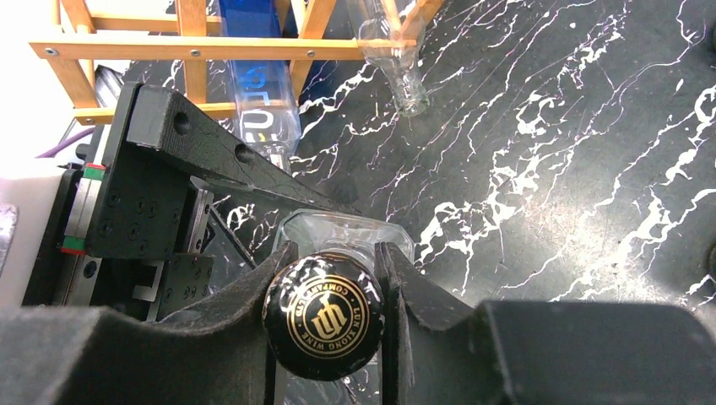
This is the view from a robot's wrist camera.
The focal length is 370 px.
1. Tell me by how much pixel (385, 218) is farther from the camera than pixel (46, 268).
0.263 metres
2. Tell me by how much pixel (531, 277) is farther from the camera than pixel (103, 299).
0.182 metres
3. Tell me by how much pixel (34, 222) is farther from the camera than pixel (339, 288).
0.035 metres
4. Could you estimate how far pixel (149, 64) is from the camera?
0.593 metres
5. What is the distance between pixel (149, 64) and pixel (103, 299), measured point to point?
0.575 metres
